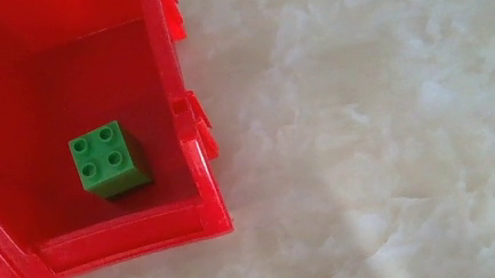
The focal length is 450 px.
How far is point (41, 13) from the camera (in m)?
0.285
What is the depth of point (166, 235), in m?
0.250
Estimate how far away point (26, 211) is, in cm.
25.4
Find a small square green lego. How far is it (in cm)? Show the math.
Position in the image: (110, 161)
Opposite edges: (97, 129), (121, 192)
Size in pixels = √((121 − 97)² + (192 − 129)²) = 67 px
True size ≈ 4.0 cm
Depth = focal length × true size / size in pixels = 450 × 4.0 / 67 = 26.9 cm
